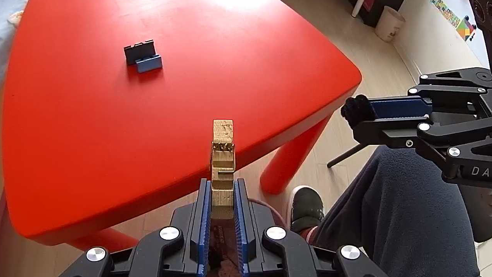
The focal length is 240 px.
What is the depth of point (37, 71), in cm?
26.8
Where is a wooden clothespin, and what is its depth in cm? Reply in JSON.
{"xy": [222, 148], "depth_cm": 13.3}
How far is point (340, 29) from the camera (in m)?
1.359
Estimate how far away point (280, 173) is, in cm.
60.3
